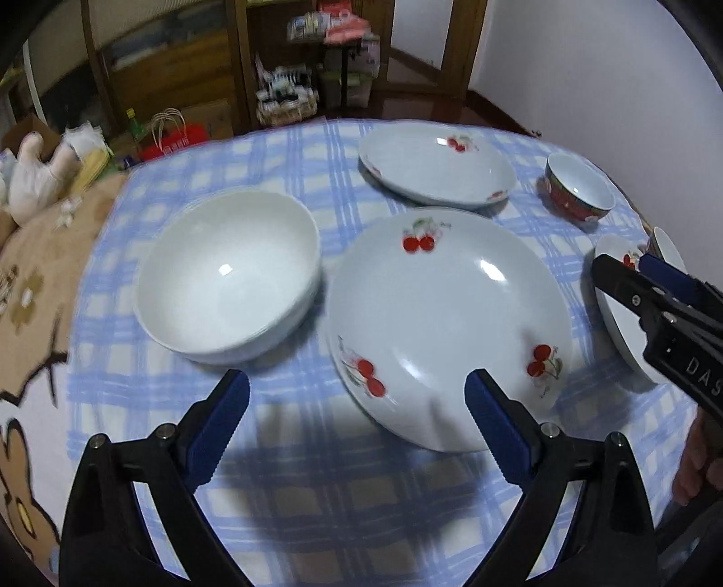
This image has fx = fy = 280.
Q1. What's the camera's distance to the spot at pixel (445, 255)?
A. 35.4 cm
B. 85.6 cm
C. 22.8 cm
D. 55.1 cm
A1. C. 22.8 cm

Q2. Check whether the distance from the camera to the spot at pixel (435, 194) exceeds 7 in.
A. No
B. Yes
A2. B. Yes

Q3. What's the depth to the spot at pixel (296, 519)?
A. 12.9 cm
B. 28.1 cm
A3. A. 12.9 cm

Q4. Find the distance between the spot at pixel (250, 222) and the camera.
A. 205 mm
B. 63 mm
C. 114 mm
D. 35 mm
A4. A. 205 mm

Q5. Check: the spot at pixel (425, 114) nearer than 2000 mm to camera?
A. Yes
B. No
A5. A. Yes

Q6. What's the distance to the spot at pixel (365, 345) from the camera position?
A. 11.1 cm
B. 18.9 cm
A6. B. 18.9 cm

